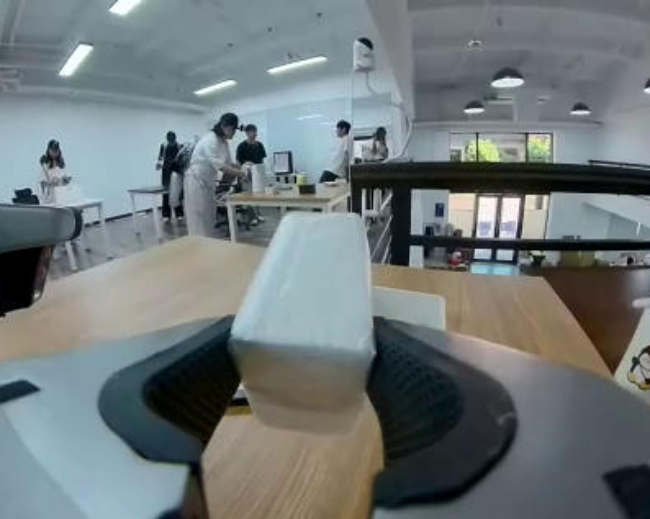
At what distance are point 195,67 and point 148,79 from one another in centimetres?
114.9

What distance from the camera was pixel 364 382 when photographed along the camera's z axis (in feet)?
0.308

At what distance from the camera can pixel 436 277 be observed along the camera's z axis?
60.0 centimetres

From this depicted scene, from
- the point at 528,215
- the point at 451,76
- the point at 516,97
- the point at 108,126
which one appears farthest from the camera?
the point at 528,215

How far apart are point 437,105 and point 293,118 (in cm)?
373.8

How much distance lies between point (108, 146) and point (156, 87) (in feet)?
5.662

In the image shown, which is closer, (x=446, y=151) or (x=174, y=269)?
(x=174, y=269)

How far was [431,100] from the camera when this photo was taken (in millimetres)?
5224

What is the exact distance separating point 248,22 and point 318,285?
5062mm

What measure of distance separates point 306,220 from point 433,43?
5760mm

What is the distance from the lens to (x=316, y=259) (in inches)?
4.22

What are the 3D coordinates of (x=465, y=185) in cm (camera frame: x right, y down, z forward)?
(41.3, -19.7, 65.1)

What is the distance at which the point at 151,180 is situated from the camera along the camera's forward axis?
15.626 ft

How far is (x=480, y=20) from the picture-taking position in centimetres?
256.3

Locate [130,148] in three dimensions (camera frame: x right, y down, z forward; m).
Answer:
(-4.282, -2.240, 4.094)

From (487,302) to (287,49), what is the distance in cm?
567.3

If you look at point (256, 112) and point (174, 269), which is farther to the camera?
point (256, 112)

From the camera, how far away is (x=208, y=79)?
4.579m

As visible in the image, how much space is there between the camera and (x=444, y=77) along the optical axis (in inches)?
187.79

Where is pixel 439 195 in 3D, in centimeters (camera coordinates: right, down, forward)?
(341.5, -176.4, 684.9)

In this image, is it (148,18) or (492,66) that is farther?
(492,66)

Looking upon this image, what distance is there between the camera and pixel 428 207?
22.655ft

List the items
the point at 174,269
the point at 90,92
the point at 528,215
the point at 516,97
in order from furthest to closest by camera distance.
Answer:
1. the point at 528,215
2. the point at 516,97
3. the point at 90,92
4. the point at 174,269
